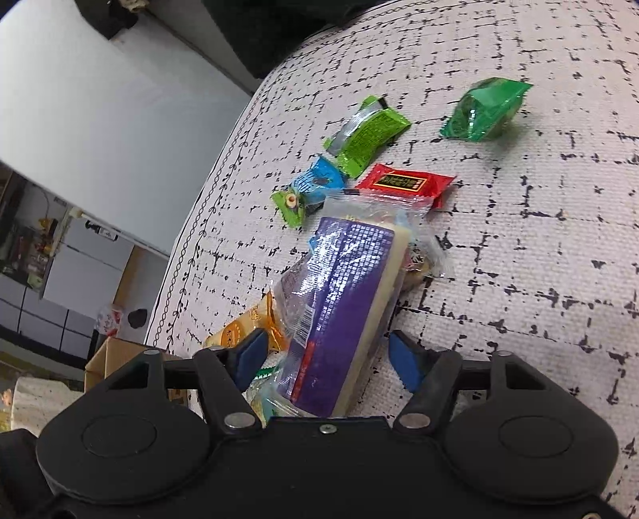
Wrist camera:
how far away is the green foil pouch at <486, 110> from the camera in this shot
[A] 0.054 meters
[B] 0.125 meters
[C] 0.083 meters
[D] 0.036 meters
B
How far from the camera would you say the purple-wrapped wafer pack at <338, 294> is?
[A] 0.123 meters
[B] 0.088 meters
A
Tell which is farther away: the surface at <535, 102> or the surface at <546, 383>.
[A] the surface at <546, 383>
[B] the surface at <535, 102>
B
distance from camera to the red sachet at <403, 186>?
[A] 1.384 meters
[B] 0.170 meters
[C] 0.687 meters
[D] 0.341 meters
B
How far apart, point to point, are the red sachet at <403, 186> and the green foil pouch at <486, 110>?
[A] 0.032 meters
[B] 0.068 meters
B
The purple-wrapped wafer pack at <338, 294> is how far from the surface at <535, 102>?
[A] 0.081 meters
[B] 0.037 meters
[C] 0.175 meters
C
At what distance from the camera does the surface at <266, 60> appear?
[A] 0.695 meters
[B] 0.426 meters
[C] 0.160 meters
[D] 0.261 meters
B
I'd like the distance from the camera to the surface at <350, 283>.
[A] 0.077 meters
[B] 0.122 meters
B
